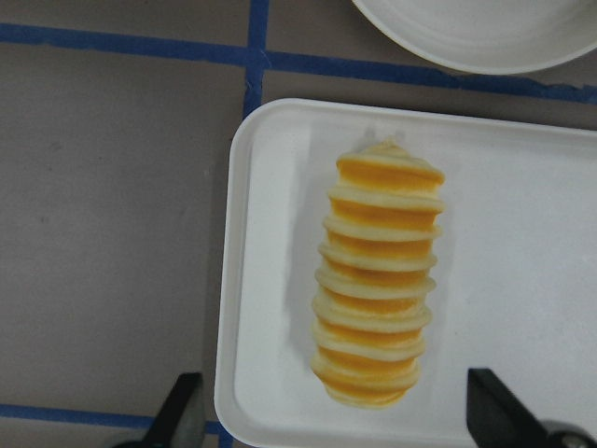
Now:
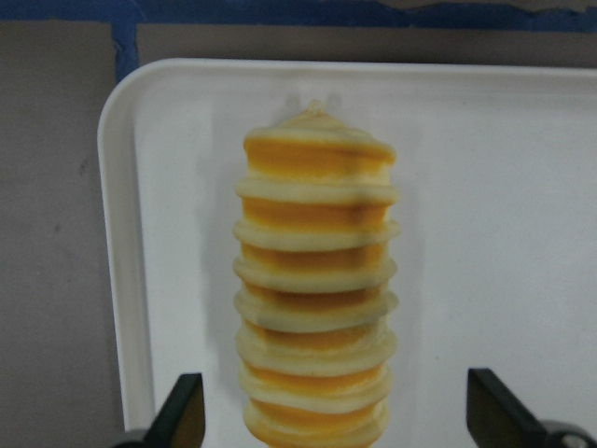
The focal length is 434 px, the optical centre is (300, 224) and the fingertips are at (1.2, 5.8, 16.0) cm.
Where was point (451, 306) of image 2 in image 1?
[470, 294]
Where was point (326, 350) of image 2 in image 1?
[385, 313]
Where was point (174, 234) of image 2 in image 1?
[270, 224]
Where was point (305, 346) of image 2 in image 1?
[371, 309]
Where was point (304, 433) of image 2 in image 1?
[362, 375]
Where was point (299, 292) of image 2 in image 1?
[373, 270]
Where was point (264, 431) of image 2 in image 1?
[329, 374]
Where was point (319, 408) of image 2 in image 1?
[376, 356]
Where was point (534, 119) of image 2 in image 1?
[541, 161]
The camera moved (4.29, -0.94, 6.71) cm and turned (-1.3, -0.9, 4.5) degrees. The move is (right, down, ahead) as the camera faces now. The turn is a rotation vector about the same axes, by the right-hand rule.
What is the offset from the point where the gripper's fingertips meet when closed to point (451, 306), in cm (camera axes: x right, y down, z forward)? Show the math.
In image 1: (470, 294)
Lens distortion: small
Without the rotation = (470, 294) rotated by (1.3, 0.9, -4.5) degrees = (482, 271)
Disparity in y = 271 − 306 = -35 px
Pixels from centre = 271 − 224 = 47 px
Depth = (focal length × move down − pixels from centre × move ahead) / disparity = (434 × (-0.94) − 47 × 6.71) / (-35) = (-407.96 − 315.37) / (-35) = -723.33 / (-35) = 20.7 cm
Right of the camera = (x − centre x) × depth / focal length = (451 − 300) × 20.7 / 434 = 7.2 cm
Down from the camera = (y − centre y) × depth / focal length = (306 − 224) × 20.7 / 434 = 3.9 cm
From the fingertips = (right, down, depth) − fingertips = (7.2, 3.9, 20.7) − (1.2, 5.8, 16.0) = (6.0, -1.9, 4.7) cm
Between the fingers? no
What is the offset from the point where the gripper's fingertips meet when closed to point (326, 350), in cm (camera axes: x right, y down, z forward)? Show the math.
In image 1: (385, 313)
Lens distortion: small
Without the rotation = (385, 313) rotated by (1.3, 0.9, -4.5) degrees = (398, 296)
Disparity in x = 398 − 326 = 72 px
Pixels from centre = 398 − 300 = 98 px
Depth = (focal length × move right − pixels from centre × move ahead) / disparity = (434 × 4.29 − 98 × 6.71) / 72 = (1861.86 − 657.58) / 72 = 1204.28 / 72 = 16.7 cm
Right of the camera = (x − centre x) × depth / focal length = (326 − 300) × 16.7 / 434 = 1.0 cm
Down from the camera = (y − centre y) × depth / focal length = (350 − 224) × 16.7 / 434 = 4.8 cm
From the fingertips = (right, down, depth) − fingertips = (1.0, 4.8, 16.7) − (1.2, 5.8, 16.0) = (-0.2, -1.0, 0.7) cm
Between the fingers? maybe
